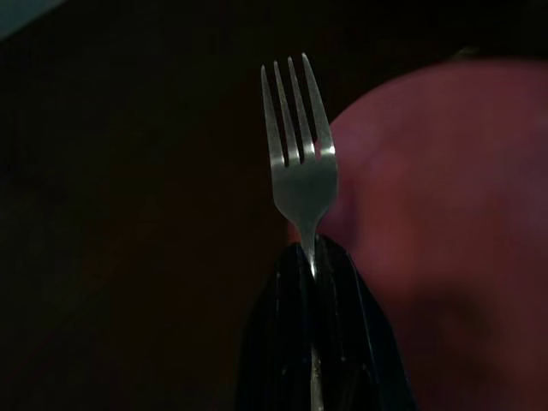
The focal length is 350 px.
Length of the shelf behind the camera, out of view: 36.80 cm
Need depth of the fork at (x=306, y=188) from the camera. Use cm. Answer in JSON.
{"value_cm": 11.7}
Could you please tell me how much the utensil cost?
Sorry, the photo can't tell me that.
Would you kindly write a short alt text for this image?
A metal fork held upright by a dark gripper, with a rounded reddish-pink object to the right.
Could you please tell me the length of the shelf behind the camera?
36.80 cm
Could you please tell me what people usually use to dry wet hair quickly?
A hair dryer
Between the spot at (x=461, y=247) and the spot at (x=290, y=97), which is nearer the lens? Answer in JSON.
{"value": "spot at (x=290, y=97)"}
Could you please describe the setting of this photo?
It is a very dimly lit scene with a dark, mostly featureless background.
